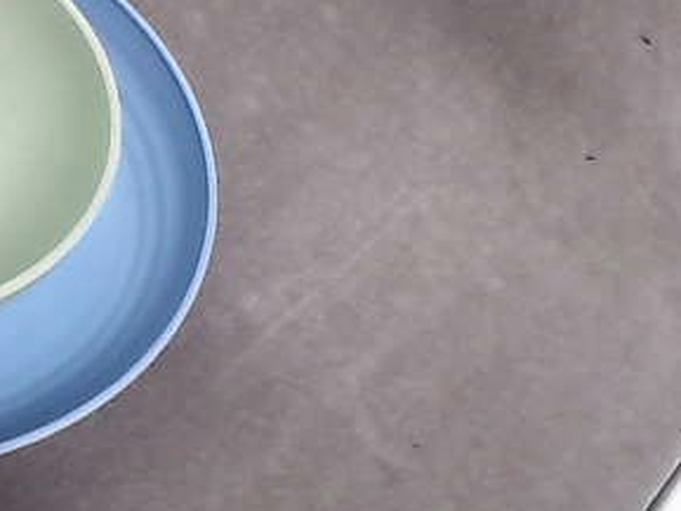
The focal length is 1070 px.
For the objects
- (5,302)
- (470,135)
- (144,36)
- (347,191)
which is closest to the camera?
(5,302)

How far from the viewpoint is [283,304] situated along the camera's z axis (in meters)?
0.383

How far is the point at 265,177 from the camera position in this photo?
1.323 feet

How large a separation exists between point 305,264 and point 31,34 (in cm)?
11.9

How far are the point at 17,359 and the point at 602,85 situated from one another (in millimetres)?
292

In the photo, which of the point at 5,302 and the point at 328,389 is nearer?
the point at 5,302

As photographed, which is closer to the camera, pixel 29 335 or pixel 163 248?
pixel 29 335

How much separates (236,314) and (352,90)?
112 mm

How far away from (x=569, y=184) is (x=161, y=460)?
0.214 m

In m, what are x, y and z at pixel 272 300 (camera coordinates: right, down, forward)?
(-0.024, 0.016, 0.382)

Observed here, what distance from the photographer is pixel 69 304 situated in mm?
329

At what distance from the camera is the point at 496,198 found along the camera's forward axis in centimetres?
43.7

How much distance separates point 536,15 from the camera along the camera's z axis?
49.2 cm

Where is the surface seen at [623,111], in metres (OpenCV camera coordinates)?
(0.126, -0.064, 0.485)

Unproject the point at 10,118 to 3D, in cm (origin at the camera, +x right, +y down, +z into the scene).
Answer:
(-10.5, -4.3, 35.2)

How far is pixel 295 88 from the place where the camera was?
0.425 metres

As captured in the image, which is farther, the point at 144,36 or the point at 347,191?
the point at 347,191

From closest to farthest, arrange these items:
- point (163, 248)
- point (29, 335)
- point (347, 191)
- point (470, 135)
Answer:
point (29, 335) < point (163, 248) < point (347, 191) < point (470, 135)

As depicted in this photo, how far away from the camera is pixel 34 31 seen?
1.122ft

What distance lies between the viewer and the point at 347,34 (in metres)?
0.447

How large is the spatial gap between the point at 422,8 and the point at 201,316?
0.589ft

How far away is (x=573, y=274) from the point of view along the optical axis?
434 millimetres

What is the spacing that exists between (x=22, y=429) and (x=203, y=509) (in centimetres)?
7.0
